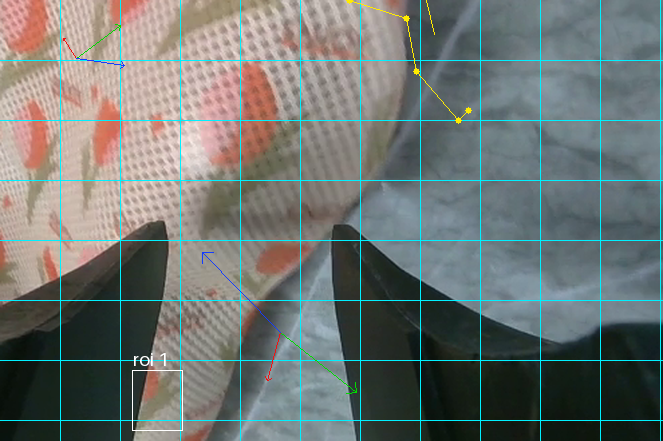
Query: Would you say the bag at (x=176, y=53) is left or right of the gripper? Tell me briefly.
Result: Looks like left.
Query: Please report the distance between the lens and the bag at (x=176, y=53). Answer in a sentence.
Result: That's 14.7 cm.
